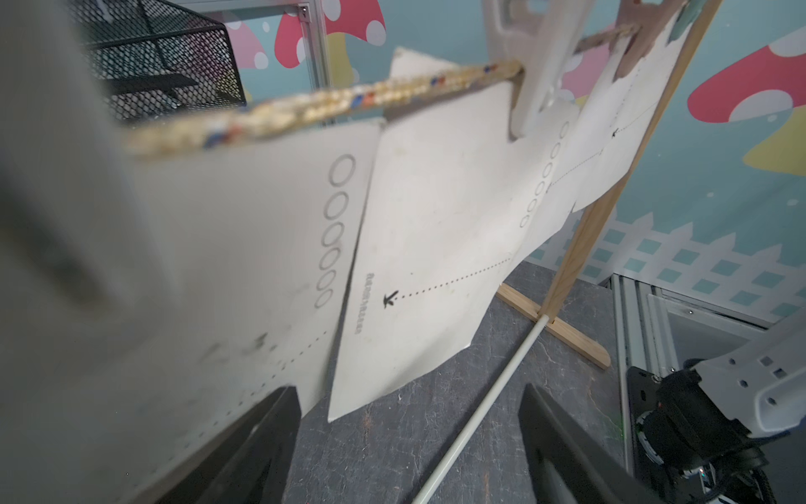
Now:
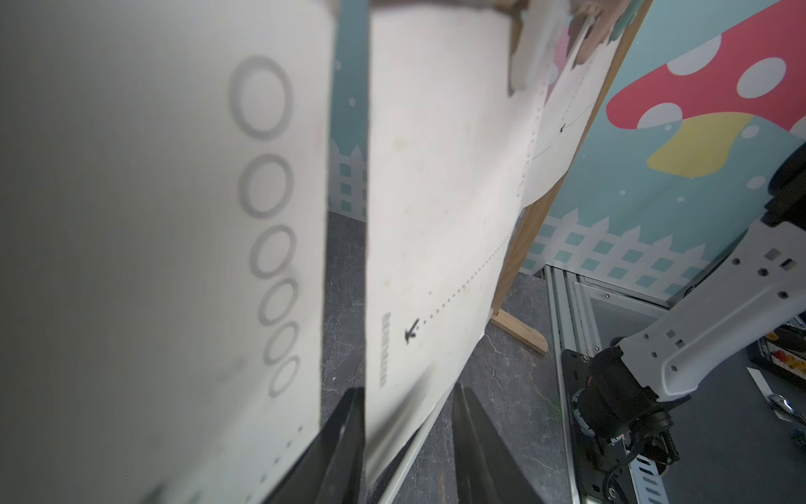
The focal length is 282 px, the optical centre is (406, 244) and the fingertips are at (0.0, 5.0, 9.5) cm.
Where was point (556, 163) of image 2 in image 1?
[609, 167]
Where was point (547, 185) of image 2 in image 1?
[601, 191]
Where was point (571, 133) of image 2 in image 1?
[626, 137]
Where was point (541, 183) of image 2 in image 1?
[593, 187]
